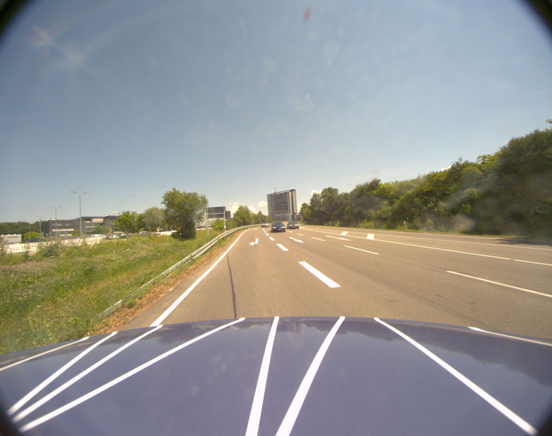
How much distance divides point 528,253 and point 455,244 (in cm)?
298

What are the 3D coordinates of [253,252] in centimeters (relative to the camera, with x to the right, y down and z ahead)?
(-129, 178, 1063)

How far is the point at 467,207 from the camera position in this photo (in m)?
17.2

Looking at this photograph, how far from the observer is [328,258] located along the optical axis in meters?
8.26

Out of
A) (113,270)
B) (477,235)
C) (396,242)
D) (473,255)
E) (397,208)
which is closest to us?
(113,270)

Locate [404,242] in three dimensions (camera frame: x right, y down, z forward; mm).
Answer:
(8406, 1460, 12742)

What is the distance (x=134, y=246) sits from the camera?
62.5 ft

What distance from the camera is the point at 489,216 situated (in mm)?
15914

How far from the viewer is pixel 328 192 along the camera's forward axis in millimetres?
57269

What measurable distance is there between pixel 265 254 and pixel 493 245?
40.3 feet

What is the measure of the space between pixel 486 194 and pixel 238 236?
24.4 metres

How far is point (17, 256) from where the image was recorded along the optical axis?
10065 millimetres

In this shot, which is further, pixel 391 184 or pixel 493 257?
pixel 391 184

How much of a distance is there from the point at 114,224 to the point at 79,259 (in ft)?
224

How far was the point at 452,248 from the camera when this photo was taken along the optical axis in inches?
384

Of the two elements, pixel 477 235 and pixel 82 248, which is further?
pixel 477 235

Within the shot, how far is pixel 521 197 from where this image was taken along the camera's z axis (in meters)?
14.2

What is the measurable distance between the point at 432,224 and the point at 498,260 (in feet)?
48.2

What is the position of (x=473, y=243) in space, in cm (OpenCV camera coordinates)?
(1147, 137, 1134)

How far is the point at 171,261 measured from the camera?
29.5 feet

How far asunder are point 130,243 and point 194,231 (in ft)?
41.1

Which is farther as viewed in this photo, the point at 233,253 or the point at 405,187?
the point at 405,187

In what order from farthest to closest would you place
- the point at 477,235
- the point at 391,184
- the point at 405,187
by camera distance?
1. the point at 391,184
2. the point at 405,187
3. the point at 477,235
